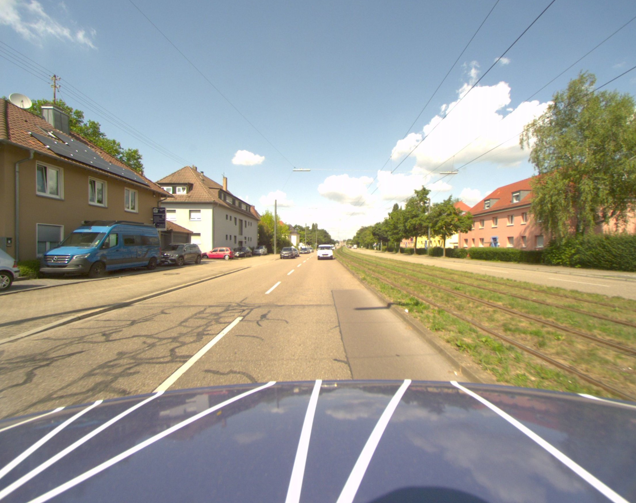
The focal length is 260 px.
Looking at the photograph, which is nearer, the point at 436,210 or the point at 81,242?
the point at 81,242

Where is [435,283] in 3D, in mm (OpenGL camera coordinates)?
(5917, -1582, -13211)

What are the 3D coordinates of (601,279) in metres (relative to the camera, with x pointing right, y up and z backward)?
(17.91, -1.74, -16.53)

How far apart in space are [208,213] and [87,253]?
20364mm

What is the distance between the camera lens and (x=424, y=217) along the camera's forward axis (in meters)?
48.9

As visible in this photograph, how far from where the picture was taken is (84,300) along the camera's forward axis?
8170mm

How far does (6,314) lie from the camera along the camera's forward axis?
255 inches

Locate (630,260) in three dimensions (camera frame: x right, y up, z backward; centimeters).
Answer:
(2035, -55, -1704)

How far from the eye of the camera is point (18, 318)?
6257 millimetres

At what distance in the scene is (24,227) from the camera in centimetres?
1162

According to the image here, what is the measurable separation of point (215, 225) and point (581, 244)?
34789 millimetres

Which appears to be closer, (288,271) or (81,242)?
(81,242)

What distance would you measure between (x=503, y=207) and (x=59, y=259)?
147 feet

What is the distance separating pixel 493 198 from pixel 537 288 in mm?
37106

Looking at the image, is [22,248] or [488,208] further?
[488,208]

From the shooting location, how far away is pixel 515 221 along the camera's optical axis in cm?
3284

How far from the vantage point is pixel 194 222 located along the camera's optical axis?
31187mm

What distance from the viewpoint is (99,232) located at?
41.1ft

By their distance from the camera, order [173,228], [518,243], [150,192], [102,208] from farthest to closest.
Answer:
[518,243]
[173,228]
[150,192]
[102,208]

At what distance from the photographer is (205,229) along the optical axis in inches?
1228

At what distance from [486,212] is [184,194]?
1678 inches

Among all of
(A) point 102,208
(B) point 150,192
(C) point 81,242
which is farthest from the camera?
(B) point 150,192

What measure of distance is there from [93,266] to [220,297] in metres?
7.15
